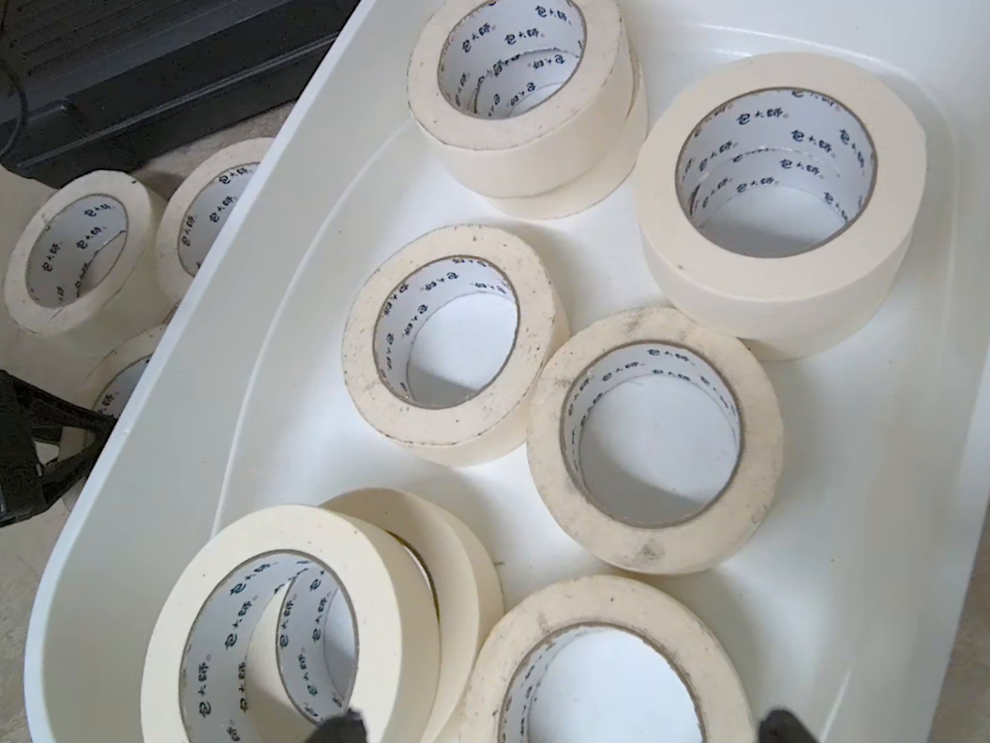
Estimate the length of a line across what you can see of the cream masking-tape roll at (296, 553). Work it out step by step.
Real size ≈ 12.3 cm
Opposite edges: (141, 703), (436, 617)
Apparent size = √((436 - 141)² + (703 - 617)²) = 307 px
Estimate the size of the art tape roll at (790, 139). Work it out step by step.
Real size ≈ 12.3 cm
Opposite edges: (703, 323), (855, 64)
Apparent size = √((855 - 703)² + (323 - 64)²) = 300 px
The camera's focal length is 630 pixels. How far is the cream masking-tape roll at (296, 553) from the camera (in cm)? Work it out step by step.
Depth = focal length × real size / apparent size = 630 × 12.3 / 307 = 25.2 cm
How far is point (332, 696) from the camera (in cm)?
30.3
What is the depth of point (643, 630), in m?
0.25
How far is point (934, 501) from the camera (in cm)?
21.0
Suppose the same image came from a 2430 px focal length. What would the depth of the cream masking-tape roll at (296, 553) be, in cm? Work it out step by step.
Depth = focal length × real size / apparent size = 2430 × 12.3 / 307 = 97.4 cm
